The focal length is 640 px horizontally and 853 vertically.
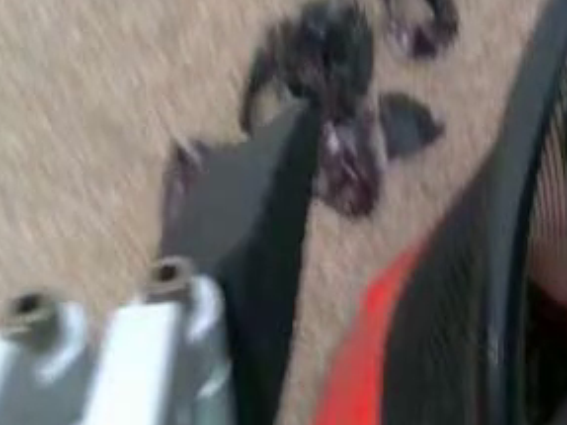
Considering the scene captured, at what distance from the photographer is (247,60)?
0.400 m

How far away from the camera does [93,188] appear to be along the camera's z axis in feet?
1.216

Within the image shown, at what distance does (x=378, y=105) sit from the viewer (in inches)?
15.86

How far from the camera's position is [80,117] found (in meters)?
0.378

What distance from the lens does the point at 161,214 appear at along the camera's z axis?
372 mm

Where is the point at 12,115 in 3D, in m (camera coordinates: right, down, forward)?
(-0.142, -0.040, 0.372)

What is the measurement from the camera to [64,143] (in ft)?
1.226

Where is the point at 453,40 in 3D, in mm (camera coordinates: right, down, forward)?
(117, -88, 425)

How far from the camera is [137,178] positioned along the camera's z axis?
0.375 meters

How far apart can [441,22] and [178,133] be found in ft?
0.601

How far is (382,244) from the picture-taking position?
38.4 cm

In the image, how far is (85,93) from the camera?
1.250 ft

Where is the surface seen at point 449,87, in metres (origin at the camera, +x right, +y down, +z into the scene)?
(0.112, -0.062, 0.416)
